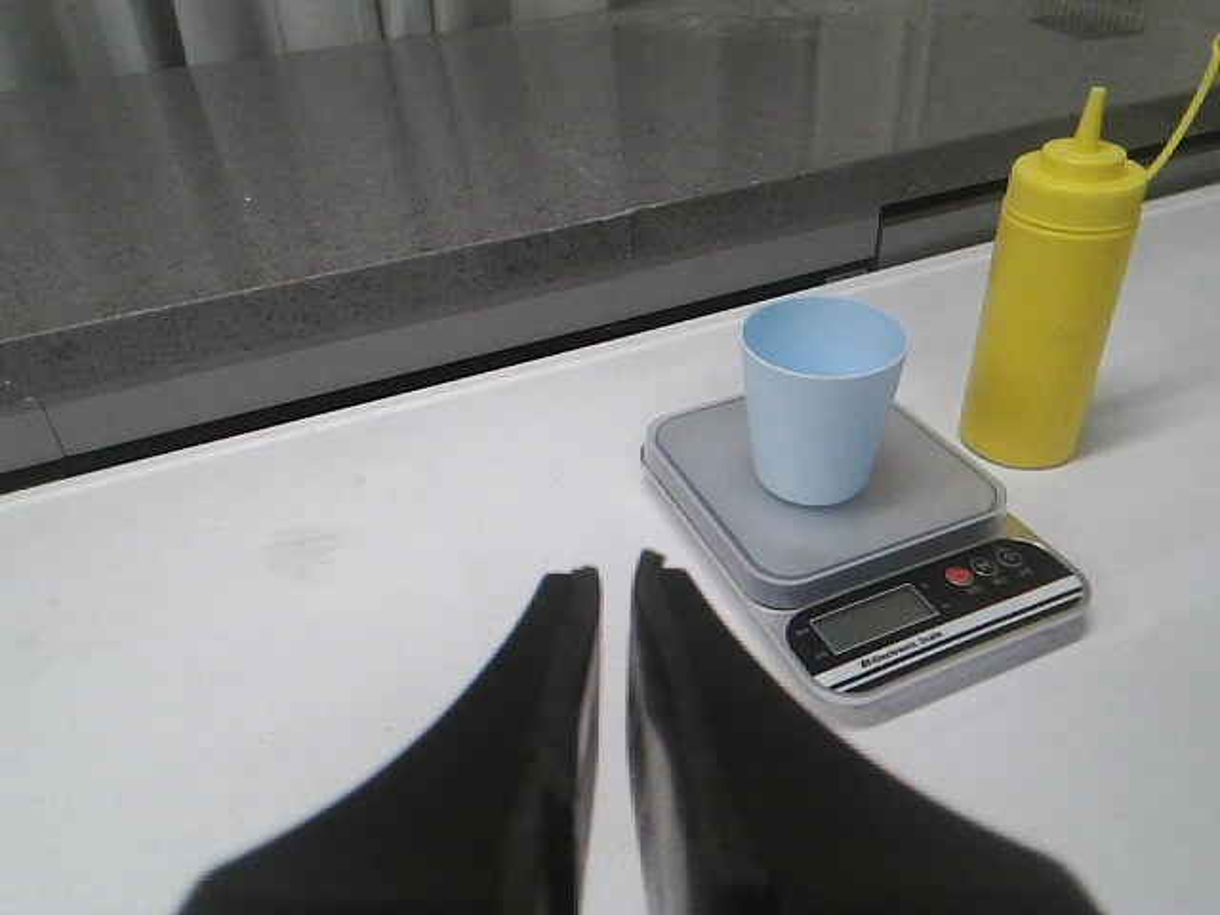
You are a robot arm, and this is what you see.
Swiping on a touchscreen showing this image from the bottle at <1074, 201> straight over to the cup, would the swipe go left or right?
left
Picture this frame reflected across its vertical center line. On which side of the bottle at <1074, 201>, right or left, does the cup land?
right
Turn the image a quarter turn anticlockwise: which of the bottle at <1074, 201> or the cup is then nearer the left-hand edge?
the bottle
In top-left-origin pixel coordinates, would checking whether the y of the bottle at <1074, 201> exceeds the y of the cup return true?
no
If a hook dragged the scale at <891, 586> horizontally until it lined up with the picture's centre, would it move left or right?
left
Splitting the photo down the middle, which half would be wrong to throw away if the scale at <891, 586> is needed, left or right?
right
